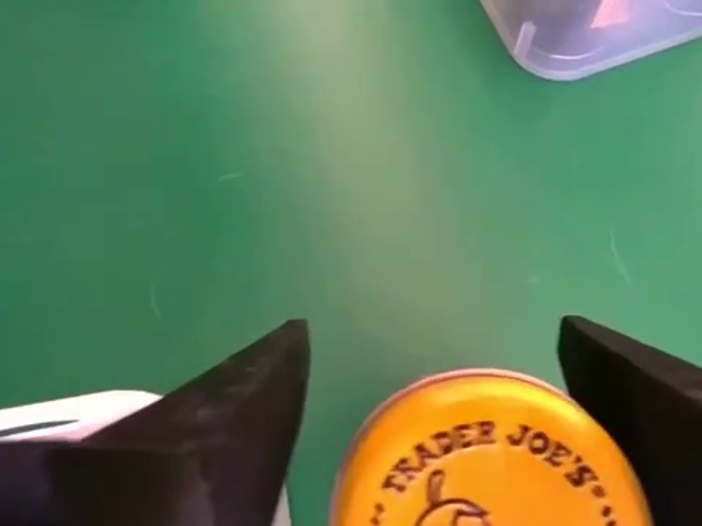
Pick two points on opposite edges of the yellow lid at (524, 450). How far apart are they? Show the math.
Actual size ≈ 4.1 cm
Opposite edges: (351, 450), (620, 450)
Size in pixels = 620 - 351 = 269 px
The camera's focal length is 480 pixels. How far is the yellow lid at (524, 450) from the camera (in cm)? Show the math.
Depth = focal length × actual size / size in pixels = 480 × 4.1 / 269 = 7.3 cm
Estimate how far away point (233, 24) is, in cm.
22.0
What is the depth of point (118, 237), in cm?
19.1
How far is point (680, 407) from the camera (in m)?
0.068
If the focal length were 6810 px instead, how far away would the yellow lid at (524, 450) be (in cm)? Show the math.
Depth = focal length × actual size / size in pixels = 6810 × 4.1 / 269 = 103.8 cm
